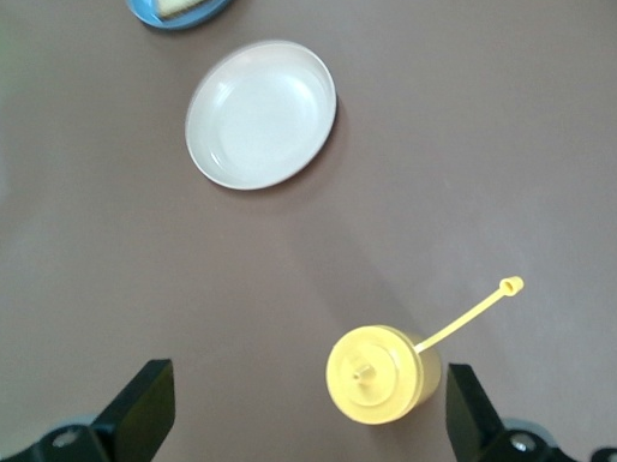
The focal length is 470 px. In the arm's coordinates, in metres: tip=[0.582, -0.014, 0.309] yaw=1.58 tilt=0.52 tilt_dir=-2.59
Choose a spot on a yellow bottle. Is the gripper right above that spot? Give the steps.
Yellow bottle: pixel (379, 375)
Where the gripper would land: (390, 366)
Offset right in the image ≈ -0.007 m
Offset up in the image ≈ -0.005 m
Image right, in the arm's axes = (cos(yaw), sin(yaw)) = (cos(1.58), sin(1.58)) = (-0.009, 1.000)
Image up, in the arm's axes = (-sin(yaw), cos(yaw)) = (-1.000, -0.009)
Move = offset right × image right + offset up × image up = -0.007 × (-0.009, 1.000) + (-0.005) × (-1.000, -0.009) = (0.005, -0.007) m
Target = tip + move = (0.582, -0.014) + (0.005, -0.007) = (0.587, -0.021) m
Distance to move = √(0.005² + (-0.007)²) = 0.009 m
Lined up (within 0.02 m)? 0.009 < 0.02, so yes
